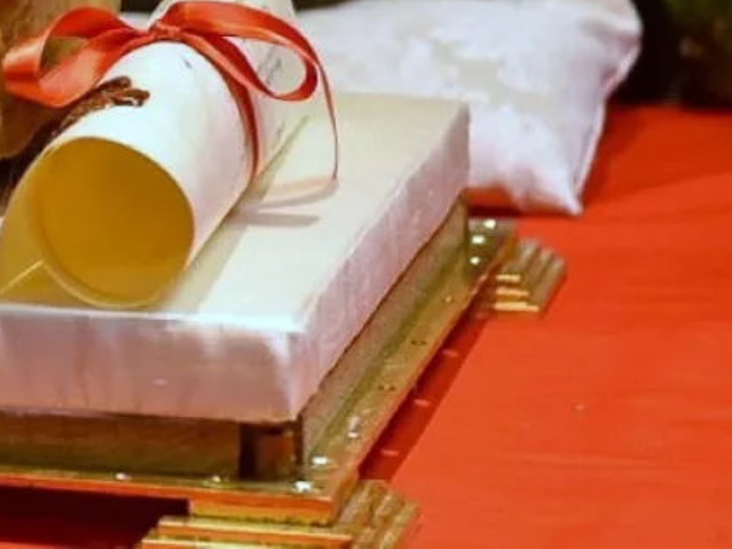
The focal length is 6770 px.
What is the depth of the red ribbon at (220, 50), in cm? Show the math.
Opposite edges: (51, 23), (336, 122)
Actual size ≈ 9.2 cm
Size in pixels = √((336 - 51)² + (122 - 23)²) = 302 px
Depth = focal length × actual size / size in pixels = 6770 × 9.2 / 302 = 206.2 cm
